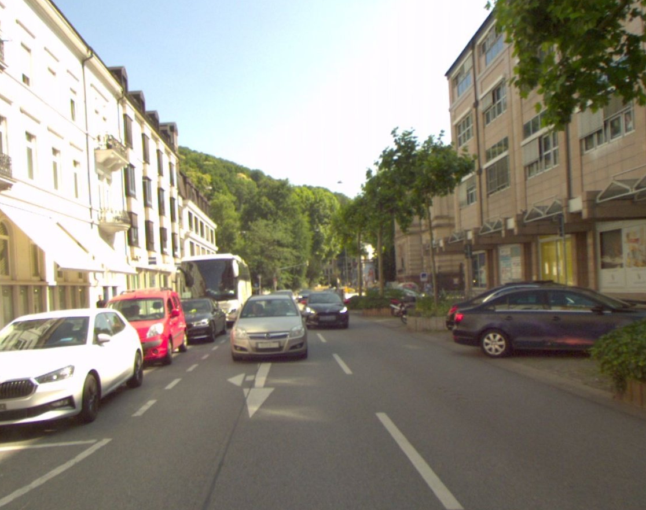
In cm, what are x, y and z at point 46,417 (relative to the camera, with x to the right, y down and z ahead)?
(-321, 189, 580)

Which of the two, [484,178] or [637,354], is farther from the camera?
[484,178]

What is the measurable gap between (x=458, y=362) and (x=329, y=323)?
32.8ft

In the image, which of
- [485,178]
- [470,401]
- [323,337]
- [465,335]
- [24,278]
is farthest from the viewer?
[485,178]

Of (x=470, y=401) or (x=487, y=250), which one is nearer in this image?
(x=470, y=401)

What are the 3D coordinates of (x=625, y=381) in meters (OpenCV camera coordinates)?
(3.65, 1.56, 6.50)

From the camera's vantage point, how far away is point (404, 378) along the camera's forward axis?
9.72 m

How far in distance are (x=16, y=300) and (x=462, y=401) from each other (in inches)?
704

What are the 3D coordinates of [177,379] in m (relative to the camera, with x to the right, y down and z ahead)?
(-2.97, 2.53, 10.36)

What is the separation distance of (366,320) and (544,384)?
1761 centimetres

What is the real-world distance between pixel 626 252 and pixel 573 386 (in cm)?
1552

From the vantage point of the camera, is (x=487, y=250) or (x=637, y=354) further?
(x=487, y=250)

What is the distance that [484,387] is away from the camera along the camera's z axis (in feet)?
28.6

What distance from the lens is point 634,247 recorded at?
839 inches

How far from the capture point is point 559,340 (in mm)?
10417

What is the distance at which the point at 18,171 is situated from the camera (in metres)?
20.1

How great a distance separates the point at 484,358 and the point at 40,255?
18.6 m

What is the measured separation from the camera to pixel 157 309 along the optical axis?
44.1ft

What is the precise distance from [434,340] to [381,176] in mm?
6034

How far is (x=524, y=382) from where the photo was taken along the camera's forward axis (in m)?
9.17

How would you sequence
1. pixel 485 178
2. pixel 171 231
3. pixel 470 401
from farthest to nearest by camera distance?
pixel 171 231 → pixel 485 178 → pixel 470 401

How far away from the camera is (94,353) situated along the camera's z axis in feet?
23.2

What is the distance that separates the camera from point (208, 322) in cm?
1660
